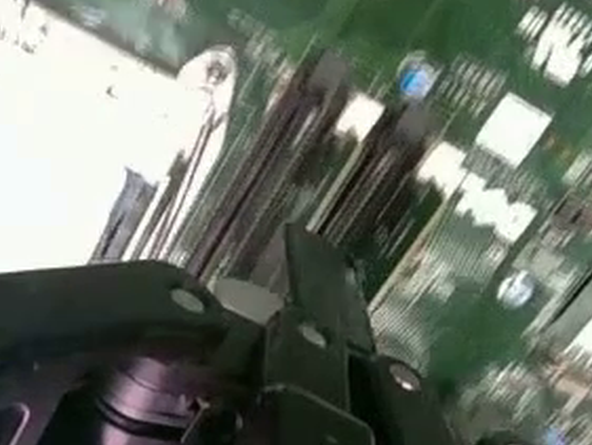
Estimate the camera's range to the spot at column 171, row 344. Use a full sentence. Looking through the camera, the spot at column 171, row 344 is about 11.4 cm away.
i need the depth for the spot at column 293, row 72
Use a full sentence. The distance between the camera and the spot at column 293, row 72 comes out to 19.1 cm.
How much distance separates the camera from the spot at column 289, row 127? Use a full sentence. The z-distance from the camera to the spot at column 289, row 127 is 19.5 cm.
